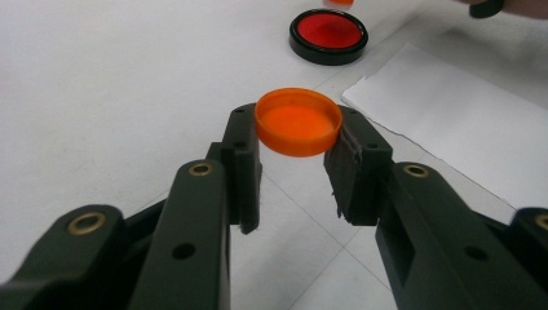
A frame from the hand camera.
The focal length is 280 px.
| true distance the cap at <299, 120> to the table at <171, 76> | 15.5 cm |
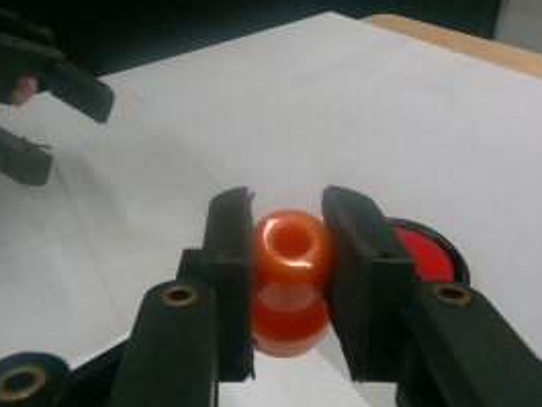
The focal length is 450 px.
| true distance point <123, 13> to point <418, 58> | 33.5 cm |
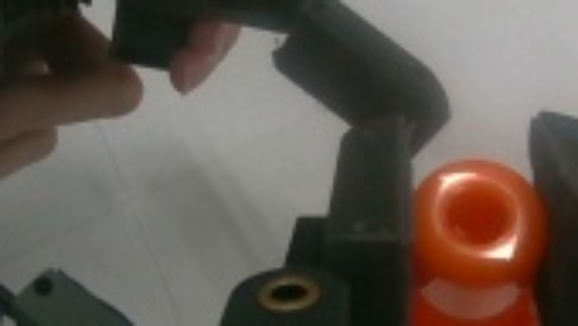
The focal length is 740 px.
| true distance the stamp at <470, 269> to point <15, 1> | 10.9 cm |
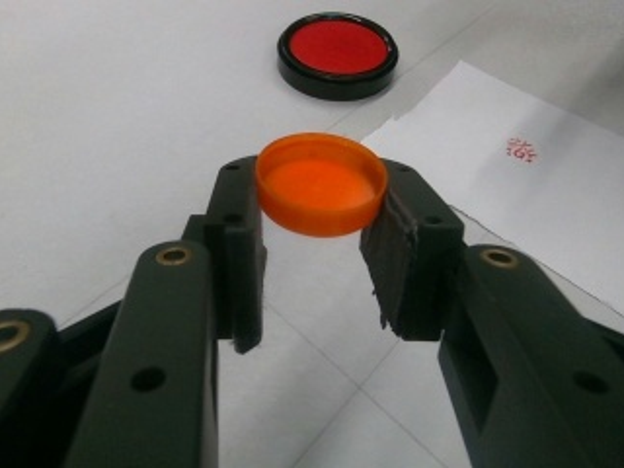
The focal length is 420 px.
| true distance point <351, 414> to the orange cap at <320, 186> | 9.2 cm |
